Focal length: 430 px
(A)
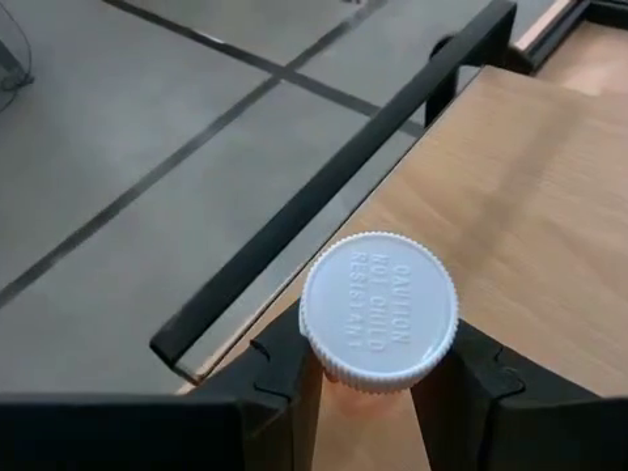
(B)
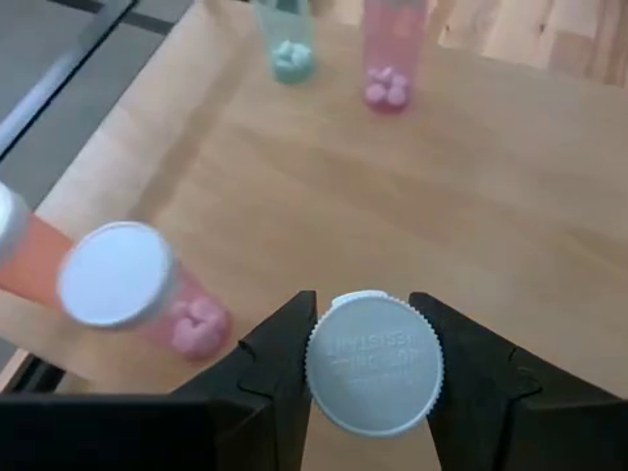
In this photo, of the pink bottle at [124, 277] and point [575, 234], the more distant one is point [575, 234].
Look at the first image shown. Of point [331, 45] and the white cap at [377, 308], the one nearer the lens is the white cap at [377, 308].
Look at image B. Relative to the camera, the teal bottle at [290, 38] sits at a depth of 0.19 m.
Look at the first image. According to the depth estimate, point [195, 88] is 2.00 m from the camera.
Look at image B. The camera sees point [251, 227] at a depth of 0.17 m.
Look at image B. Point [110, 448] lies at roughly 0.04 m from the camera.
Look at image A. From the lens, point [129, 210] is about 1.62 m away.
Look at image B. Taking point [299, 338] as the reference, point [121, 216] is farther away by 0.10 m.
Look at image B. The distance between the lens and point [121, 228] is 0.11 m.
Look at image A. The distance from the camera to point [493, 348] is 0.07 m.
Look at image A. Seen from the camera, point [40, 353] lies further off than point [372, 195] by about 1.16 m.
